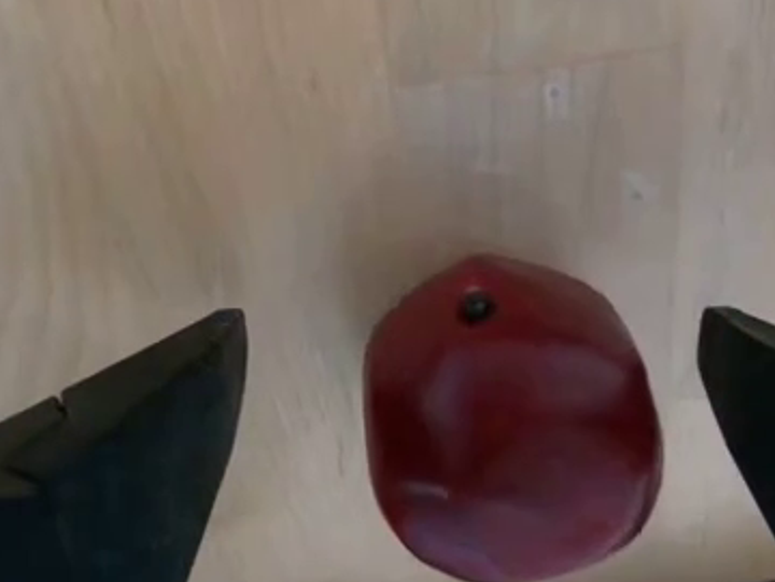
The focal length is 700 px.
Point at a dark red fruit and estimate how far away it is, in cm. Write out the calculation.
Position in the image: (513, 419)
Opposite edges: (366, 446), (649, 389)
Size in the image = √((649 - 366)² + (446 - 389)²) = 289 px
Real size ≈ 4.3 cm
Distance from the camera = focal length · real size / size in the image = 700 · 4.3 / 289 = 10.4 cm
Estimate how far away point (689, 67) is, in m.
0.115
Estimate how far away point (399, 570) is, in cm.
15.8
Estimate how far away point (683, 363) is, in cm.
14.3
